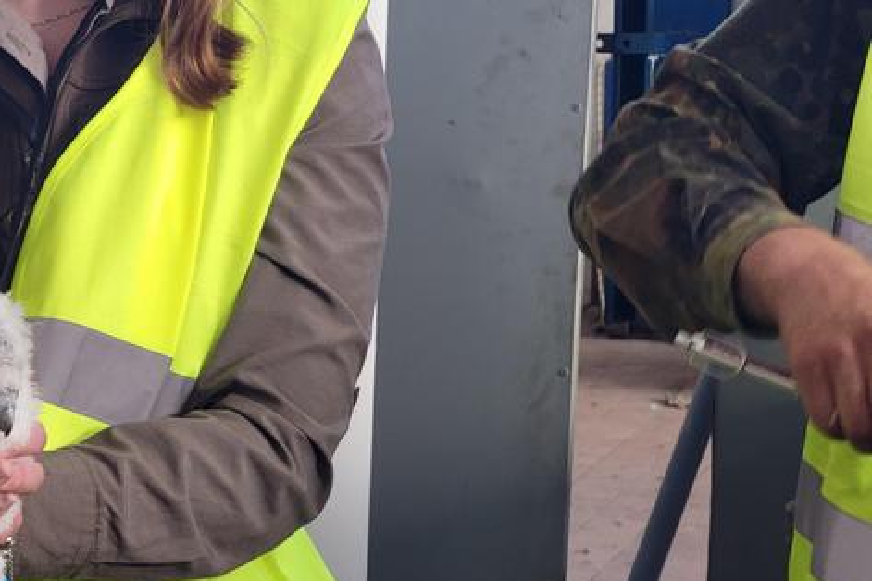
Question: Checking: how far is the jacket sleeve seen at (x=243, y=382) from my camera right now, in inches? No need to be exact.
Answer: Approximately 75 inches

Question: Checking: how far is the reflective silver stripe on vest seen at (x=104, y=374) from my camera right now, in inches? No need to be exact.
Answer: Approximately 75 inches

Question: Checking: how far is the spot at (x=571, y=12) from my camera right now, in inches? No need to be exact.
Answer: Approximately 100 inches

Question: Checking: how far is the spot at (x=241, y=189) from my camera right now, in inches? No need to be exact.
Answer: Approximately 76 inches

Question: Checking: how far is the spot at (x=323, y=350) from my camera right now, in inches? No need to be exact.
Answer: Approximately 76 inches

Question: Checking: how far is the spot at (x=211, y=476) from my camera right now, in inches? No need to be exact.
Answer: Approximately 73 inches

